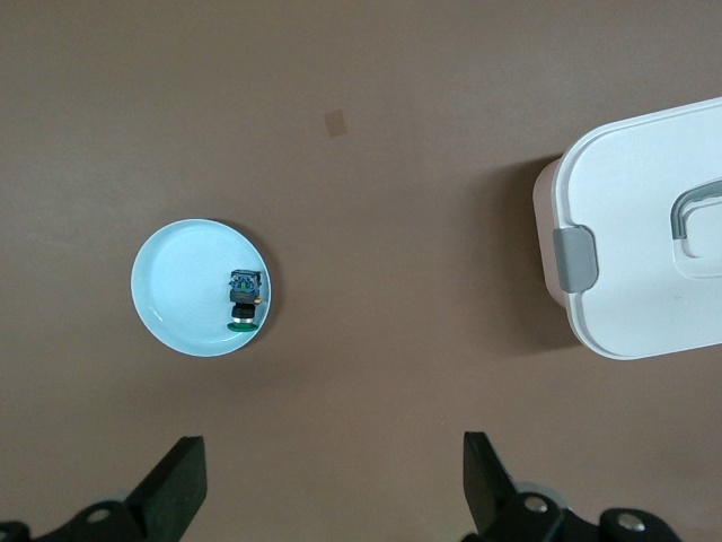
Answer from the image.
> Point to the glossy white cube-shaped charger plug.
not in view
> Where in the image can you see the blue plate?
column 182, row 283
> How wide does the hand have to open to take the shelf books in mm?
shelf books not visible
